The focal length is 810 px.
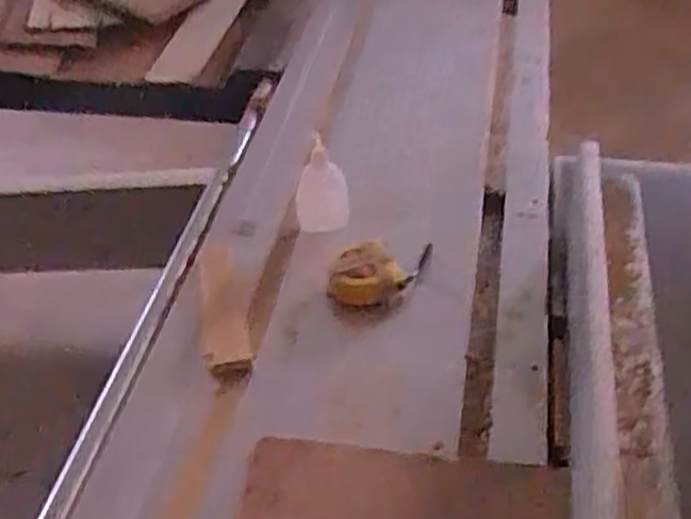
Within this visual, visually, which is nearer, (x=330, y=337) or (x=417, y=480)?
(x=417, y=480)

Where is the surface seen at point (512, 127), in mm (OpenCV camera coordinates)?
(175, -138, 856)

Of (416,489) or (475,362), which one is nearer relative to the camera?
(416,489)

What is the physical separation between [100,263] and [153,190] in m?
0.242

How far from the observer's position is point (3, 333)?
1.861m

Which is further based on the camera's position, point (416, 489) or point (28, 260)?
point (28, 260)

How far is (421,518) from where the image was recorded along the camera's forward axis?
1.671ft

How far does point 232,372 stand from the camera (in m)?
0.590

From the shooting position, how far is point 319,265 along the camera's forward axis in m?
0.672

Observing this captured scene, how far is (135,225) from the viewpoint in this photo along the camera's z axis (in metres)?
1.701

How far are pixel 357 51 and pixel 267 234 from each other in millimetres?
314

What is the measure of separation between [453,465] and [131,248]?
1319 millimetres

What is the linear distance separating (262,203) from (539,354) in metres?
0.296

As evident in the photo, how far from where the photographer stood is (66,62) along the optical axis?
1056mm

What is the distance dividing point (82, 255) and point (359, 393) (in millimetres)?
1341

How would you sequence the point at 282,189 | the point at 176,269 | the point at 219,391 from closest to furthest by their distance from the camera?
the point at 219,391 → the point at 176,269 → the point at 282,189

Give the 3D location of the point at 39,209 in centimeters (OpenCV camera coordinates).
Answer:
(-66.8, -10.9, 172.6)

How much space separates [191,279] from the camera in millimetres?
651

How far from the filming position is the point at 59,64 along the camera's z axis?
3.432 feet

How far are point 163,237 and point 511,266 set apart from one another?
1.178 m

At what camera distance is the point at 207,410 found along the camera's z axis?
57.3 centimetres

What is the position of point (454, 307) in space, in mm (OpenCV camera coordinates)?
(79, 35, 594)

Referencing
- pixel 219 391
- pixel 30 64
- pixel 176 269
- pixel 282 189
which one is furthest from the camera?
pixel 30 64
